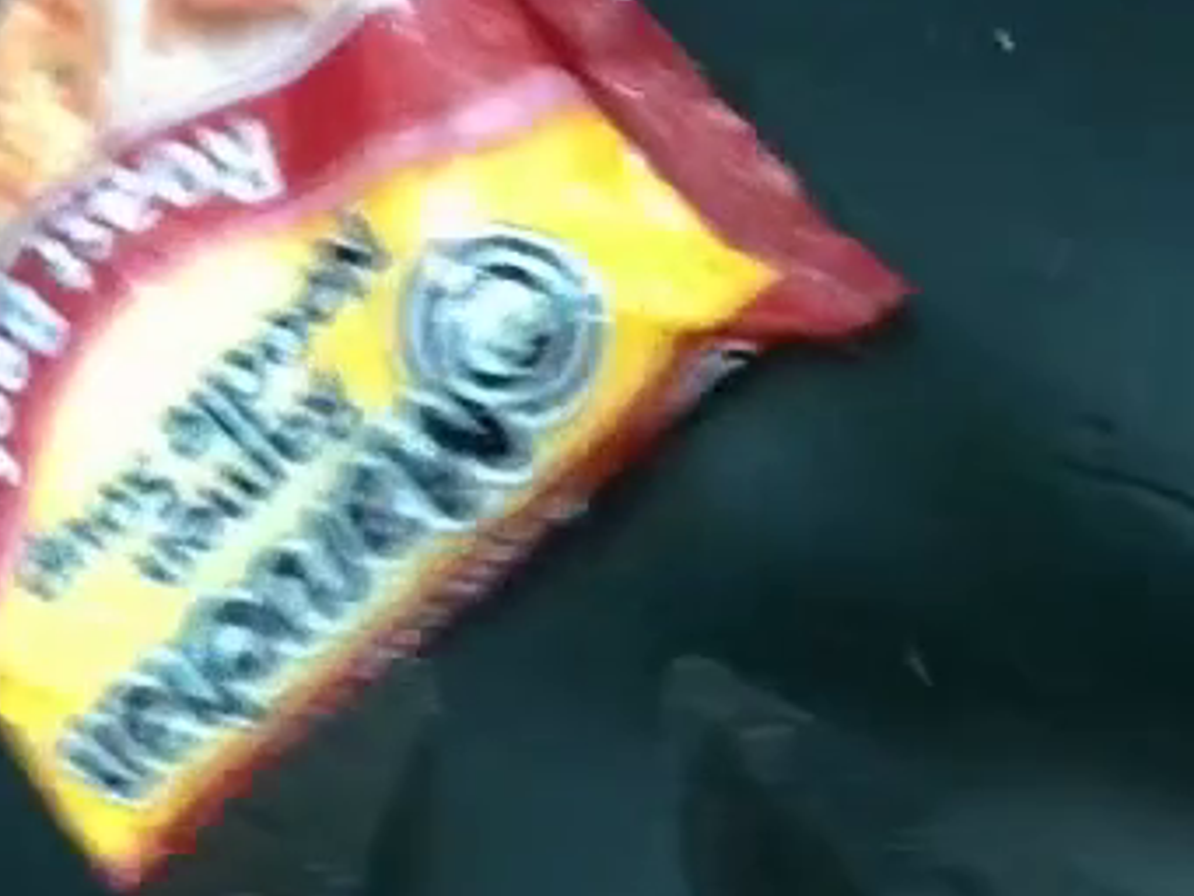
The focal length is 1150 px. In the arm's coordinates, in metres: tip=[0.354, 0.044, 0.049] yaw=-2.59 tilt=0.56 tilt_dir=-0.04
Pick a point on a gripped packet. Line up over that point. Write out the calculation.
Gripped packet: at (323, 232)
Spot straight below the gripper: (721, 654)
Gap right in the picture ≈ -0.038 m
Gap up in the picture ≈ 0.053 m
Picture right, in the arm's axes = (cos(yaw), sin(yaw)) = (cos(-2.59), sin(-2.59)) = (-0.852, -0.524)
Picture up, in the arm's axes = (-sin(yaw), cos(yaw)) = (0.524, -0.852)
Move = gap right * picture right + gap up * picture up = -0.038 * (-0.852, -0.524) + 0.053 * (0.524, -0.852) = (0.060, -0.025) m
Target = tip + move = (0.354, 0.044) + (0.060, -0.025) = (0.414, 0.019) m
Distance to move = sqrt(0.060^2 + (-0.025)^2) = 0.065 m
Already lined up (within 0.02 m)? 0.065 >= 0.02, so no
